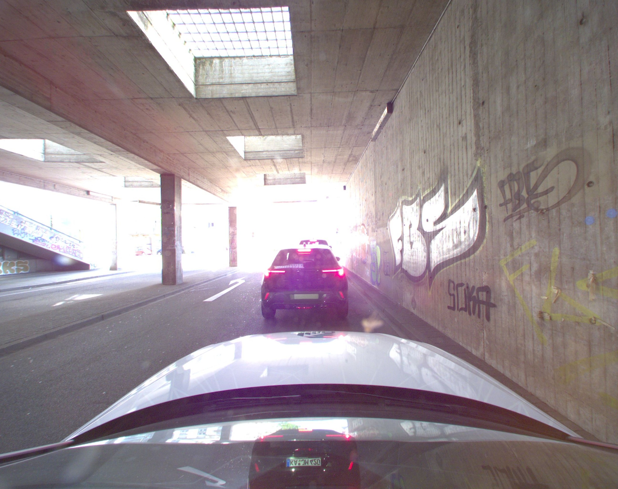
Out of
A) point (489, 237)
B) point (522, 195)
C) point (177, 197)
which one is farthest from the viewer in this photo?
point (177, 197)

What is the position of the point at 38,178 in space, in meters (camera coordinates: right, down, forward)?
(-13.02, -3.02, 10.96)

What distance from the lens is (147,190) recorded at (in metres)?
13.5

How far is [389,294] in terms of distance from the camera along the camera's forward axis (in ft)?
20.5

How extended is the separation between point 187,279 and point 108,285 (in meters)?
3.26

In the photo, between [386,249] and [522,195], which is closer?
[522,195]

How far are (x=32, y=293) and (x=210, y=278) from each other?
19.6 ft

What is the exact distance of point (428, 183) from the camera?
404 centimetres

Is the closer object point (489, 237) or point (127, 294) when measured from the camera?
point (489, 237)

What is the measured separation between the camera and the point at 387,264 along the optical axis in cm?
630

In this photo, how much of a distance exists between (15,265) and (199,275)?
11.5 m

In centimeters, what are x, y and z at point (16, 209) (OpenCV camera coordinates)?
(-1689, -191, 1314)

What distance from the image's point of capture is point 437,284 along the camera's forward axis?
12.5 ft

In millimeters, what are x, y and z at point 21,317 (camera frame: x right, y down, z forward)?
(-6111, 1531, 4843)

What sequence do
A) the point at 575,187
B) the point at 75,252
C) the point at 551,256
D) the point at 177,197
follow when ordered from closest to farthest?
the point at 575,187, the point at 551,256, the point at 177,197, the point at 75,252

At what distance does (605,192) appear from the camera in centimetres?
162

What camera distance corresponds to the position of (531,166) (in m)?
2.14

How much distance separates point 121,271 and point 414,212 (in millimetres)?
18607

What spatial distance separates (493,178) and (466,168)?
0.50 metres

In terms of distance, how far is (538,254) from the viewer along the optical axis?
2.10 m

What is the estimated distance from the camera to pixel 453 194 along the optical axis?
3.33 metres

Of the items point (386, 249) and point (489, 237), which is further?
point (386, 249)

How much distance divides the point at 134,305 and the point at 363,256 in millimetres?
7402
